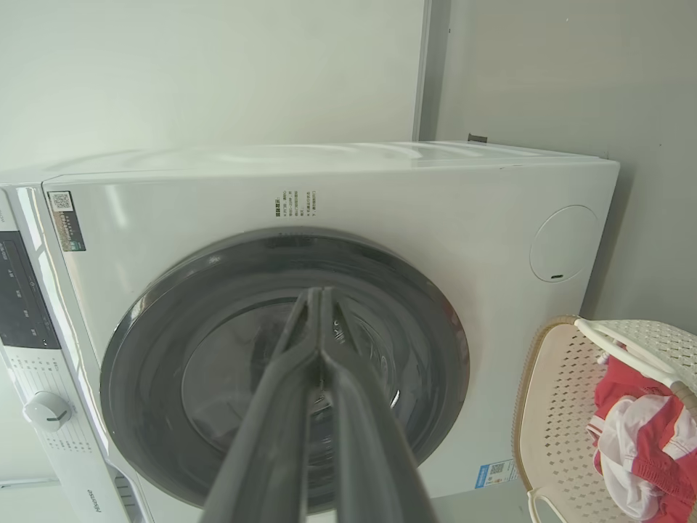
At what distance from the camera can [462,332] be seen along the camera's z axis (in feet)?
1.623

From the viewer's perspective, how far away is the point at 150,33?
0.857 meters

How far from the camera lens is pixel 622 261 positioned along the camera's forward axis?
1.664 feet

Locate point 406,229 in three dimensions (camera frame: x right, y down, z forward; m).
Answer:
(0.072, -0.040, 0.454)

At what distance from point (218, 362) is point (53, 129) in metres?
0.842

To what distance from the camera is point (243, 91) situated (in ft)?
3.084

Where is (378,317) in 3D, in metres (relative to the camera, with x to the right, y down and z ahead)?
(0.042, 0.078, 0.487)

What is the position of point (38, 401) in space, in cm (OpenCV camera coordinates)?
(-44.4, 19.9, 46.7)

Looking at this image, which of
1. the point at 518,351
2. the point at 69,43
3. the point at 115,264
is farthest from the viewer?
the point at 69,43

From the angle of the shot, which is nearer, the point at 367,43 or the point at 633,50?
the point at 633,50

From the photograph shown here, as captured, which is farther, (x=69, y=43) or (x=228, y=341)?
(x=69, y=43)

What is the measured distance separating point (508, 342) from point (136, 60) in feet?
3.379

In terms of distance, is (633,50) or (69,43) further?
(69,43)

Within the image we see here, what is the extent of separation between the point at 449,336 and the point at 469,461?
32.0 centimetres

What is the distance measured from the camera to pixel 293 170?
0.417 meters

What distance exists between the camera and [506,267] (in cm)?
49.7

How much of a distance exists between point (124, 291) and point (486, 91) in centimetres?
83.8

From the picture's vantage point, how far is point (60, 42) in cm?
82.7

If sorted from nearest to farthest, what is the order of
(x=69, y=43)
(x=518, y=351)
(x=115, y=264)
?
(x=115, y=264) → (x=518, y=351) → (x=69, y=43)

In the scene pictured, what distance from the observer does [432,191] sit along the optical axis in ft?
1.458

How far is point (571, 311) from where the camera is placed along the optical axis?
543mm

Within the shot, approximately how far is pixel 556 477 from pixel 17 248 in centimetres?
80.0

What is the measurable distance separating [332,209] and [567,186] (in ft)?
1.010
